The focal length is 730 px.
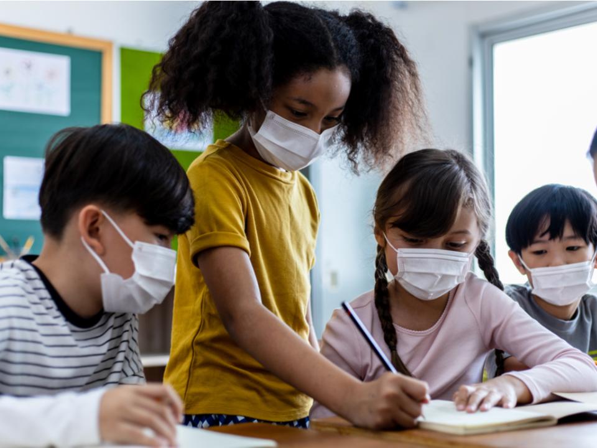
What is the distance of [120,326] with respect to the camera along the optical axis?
1081 millimetres

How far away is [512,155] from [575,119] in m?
0.34

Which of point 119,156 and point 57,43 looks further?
point 57,43

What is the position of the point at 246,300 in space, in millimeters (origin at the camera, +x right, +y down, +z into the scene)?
(-74, 110, 1047)

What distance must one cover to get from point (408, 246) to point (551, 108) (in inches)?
85.5

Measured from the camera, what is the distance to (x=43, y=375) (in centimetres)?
92

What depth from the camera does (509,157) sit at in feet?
11.1

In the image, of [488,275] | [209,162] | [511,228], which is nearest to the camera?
[209,162]

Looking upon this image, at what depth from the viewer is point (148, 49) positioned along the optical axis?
3.34 metres

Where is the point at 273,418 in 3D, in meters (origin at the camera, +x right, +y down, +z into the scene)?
(-0.04, 0.31, 1.18)

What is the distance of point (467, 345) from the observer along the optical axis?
1.30 meters

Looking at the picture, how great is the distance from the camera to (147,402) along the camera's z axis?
27.5 inches

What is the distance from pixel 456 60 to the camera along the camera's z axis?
348 centimetres

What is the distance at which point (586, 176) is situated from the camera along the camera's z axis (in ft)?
10.1

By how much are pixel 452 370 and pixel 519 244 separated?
1.85 feet

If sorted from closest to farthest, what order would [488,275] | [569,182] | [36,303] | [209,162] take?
[36,303], [209,162], [488,275], [569,182]

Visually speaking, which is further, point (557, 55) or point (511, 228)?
point (557, 55)

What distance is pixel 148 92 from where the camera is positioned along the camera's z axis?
4.38 feet

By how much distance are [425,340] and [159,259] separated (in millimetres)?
543

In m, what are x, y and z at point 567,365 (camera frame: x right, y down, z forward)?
(0.43, 0.22, 1.16)

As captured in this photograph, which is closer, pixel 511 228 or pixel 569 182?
pixel 511 228

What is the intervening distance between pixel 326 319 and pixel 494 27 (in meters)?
1.58

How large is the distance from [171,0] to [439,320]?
8.15 feet
